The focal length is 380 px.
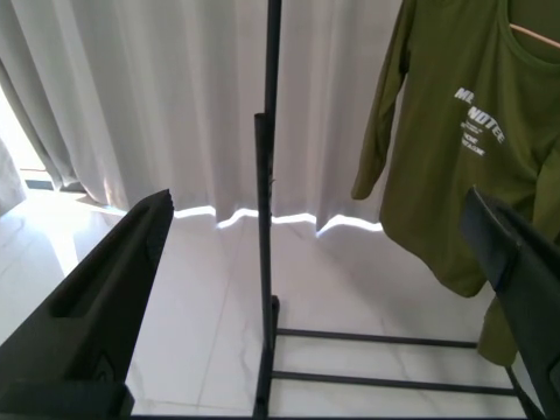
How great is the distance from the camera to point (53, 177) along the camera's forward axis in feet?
5.34

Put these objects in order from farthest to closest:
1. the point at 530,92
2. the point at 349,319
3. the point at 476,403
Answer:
the point at 349,319
the point at 476,403
the point at 530,92

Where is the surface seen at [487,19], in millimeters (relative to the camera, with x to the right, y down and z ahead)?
(323, -298, 582)

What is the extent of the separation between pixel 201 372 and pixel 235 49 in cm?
101.8

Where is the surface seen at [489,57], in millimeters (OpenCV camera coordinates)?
(333, -242, 593)

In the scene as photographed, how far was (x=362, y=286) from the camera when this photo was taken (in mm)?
1344

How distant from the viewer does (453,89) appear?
663mm

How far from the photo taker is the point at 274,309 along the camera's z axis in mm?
1239

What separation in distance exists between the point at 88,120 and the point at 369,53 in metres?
1.03

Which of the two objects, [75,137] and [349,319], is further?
[75,137]

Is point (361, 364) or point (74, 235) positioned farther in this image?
point (74, 235)

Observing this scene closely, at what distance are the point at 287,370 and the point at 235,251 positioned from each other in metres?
0.53

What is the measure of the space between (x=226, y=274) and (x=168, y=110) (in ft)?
2.07

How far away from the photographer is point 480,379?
106.8 centimetres

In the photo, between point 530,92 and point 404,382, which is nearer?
point 530,92

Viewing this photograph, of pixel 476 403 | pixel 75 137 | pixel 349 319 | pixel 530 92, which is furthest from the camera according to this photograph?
pixel 75 137

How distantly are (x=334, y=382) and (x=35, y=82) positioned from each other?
1.43 m

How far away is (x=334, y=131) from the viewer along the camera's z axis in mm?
1354

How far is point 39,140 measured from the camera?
150.8cm

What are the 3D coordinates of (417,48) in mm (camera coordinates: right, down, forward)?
(253, -298, 692)

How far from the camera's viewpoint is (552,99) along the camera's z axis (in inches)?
21.29

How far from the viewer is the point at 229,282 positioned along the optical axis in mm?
1356

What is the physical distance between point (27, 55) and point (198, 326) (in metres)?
1.09
